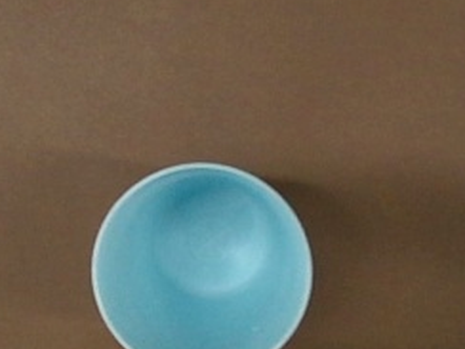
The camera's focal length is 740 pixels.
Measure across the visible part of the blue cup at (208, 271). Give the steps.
Real span ~ 8.0 cm
Opposite edges: (92, 271), (311, 271)
Span in the image = 311 - 92 = 219 px
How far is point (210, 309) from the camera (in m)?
0.334
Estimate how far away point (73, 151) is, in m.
0.339
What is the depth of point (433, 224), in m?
0.339
